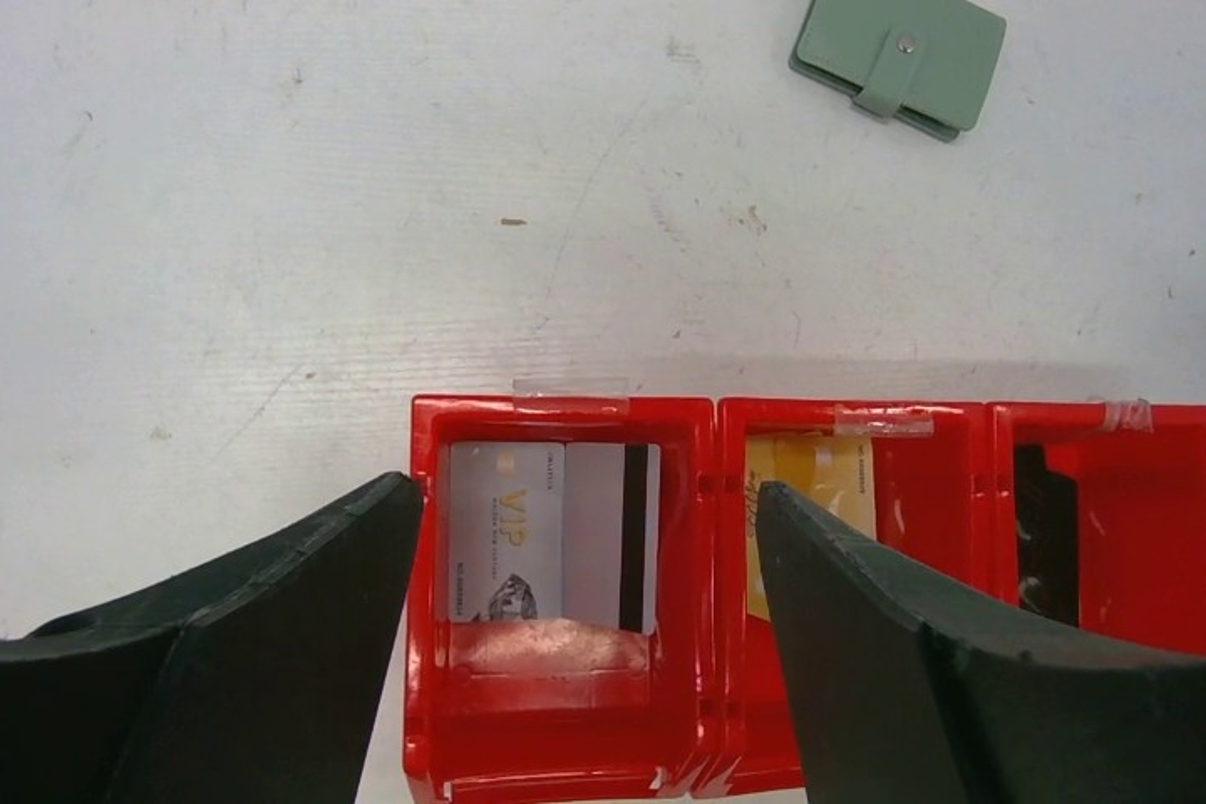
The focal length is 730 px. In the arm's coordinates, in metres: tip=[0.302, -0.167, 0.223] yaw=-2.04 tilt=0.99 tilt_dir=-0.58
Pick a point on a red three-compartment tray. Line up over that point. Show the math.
Red three-compartment tray: pixel (573, 762)
Going straight down, the gripper lands at: (529, 485)
Gap right in the picture ≈ 0.020 m
Gap up in the picture ≈ -0.121 m
Picture right, in the arm's axes = (cos(yaw), sin(yaw)) = (cos(-2.04), sin(-2.04)) = (-0.452, -0.892)
Picture up, in the arm's axes = (-sin(yaw), cos(yaw)) = (0.892, -0.452)
Move = gap right × picture right + gap up × picture up = 0.020 × (-0.452, -0.892) + (-0.121) × (0.892, -0.452) = (-0.117, 0.037) m
Target = tip + move = (0.302, -0.167) + (-0.117, 0.037) = (0.185, -0.130) m
Distance to move = √((-0.117)² + 0.037²) = 0.123 m
Lined up to begin with (within 0.02 m)? 0.123 ≥ 0.02, so no
